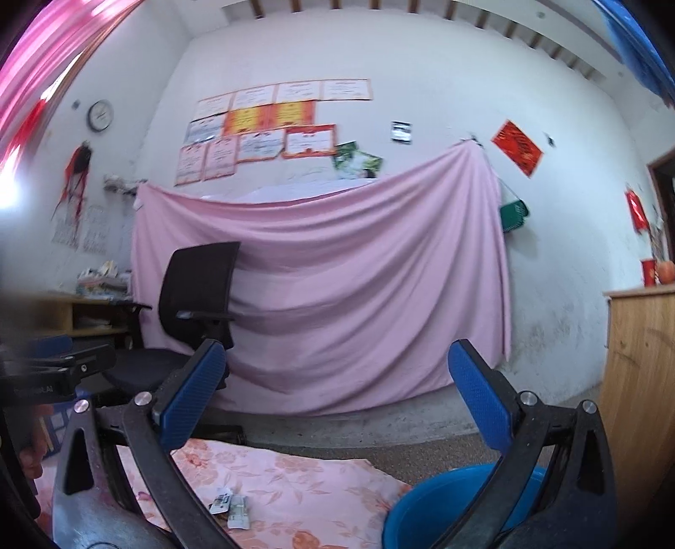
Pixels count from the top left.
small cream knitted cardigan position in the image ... Not visible
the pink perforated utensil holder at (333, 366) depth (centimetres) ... Pink perforated utensil holder not found
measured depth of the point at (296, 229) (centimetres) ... 108.0
